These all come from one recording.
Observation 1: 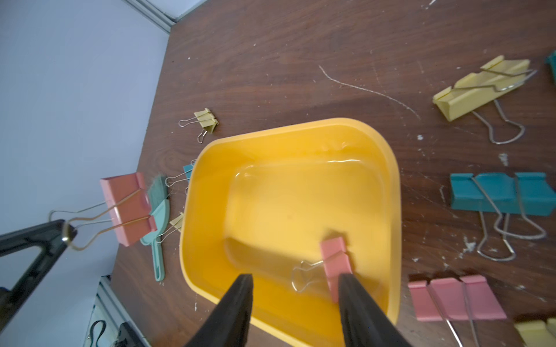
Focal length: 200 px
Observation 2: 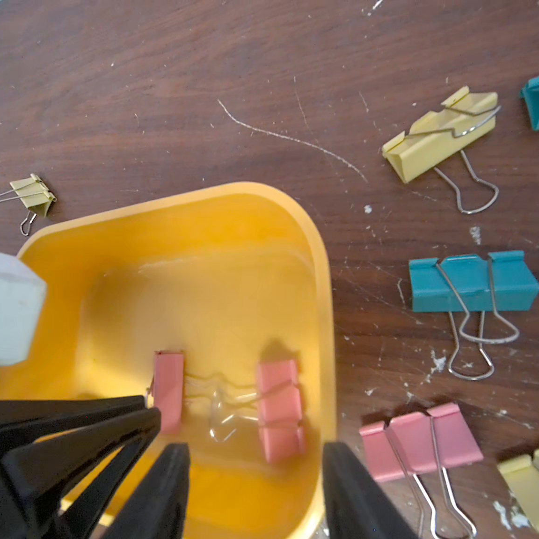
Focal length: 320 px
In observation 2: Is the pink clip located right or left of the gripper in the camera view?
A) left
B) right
A
